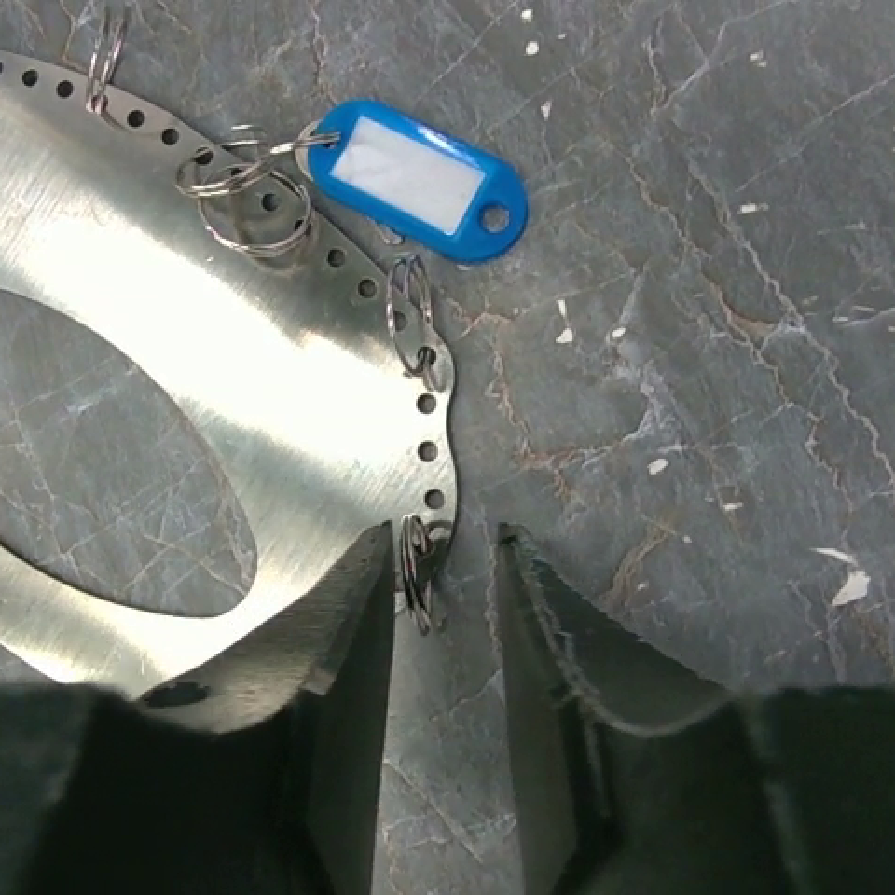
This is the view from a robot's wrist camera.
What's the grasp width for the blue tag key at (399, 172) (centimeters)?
It measures about 2.2 centimeters.
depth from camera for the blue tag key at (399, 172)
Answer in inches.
Somewhere near 6.5 inches.
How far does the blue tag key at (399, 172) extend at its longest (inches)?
Roughly 1.7 inches at its longest.
